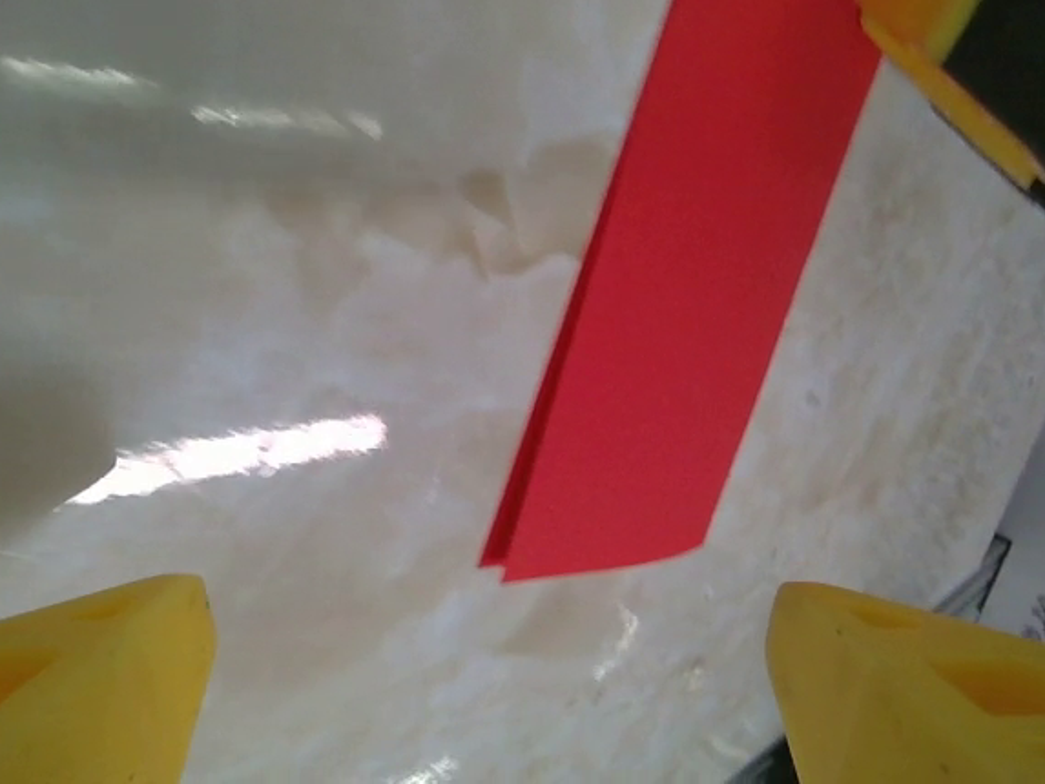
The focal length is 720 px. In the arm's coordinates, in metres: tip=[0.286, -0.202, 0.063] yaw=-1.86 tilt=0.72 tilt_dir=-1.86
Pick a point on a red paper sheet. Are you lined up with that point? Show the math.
Red paper sheet: pixel (763, 64)
Spot straight below the gripper: (304, 449)
Gap right in the picture ≈ 0.126 m
Gap up in the picture ≈ 0.058 m
Picture right, in the arm's axes = (cos(yaw), sin(yaw)) = (cos(-1.86), sin(-1.86)) = (-0.285, -0.958)
Picture up, in the arm's axes = (-sin(yaw), cos(yaw)) = (0.958, -0.285)
Move = gap right × picture right + gap up × picture up = 0.126 × (-0.285, -0.958) + 0.058 × (0.958, -0.285) = (0.020, -0.137) m
New position = tip + move = (0.286, -0.202) + (0.020, -0.137) = (0.306, -0.339) m
Distance to move = √(0.020² + (-0.137)²) = 0.138 m
Lined up (within 0.02 m)? 0.138 ≥ 0.02, so no
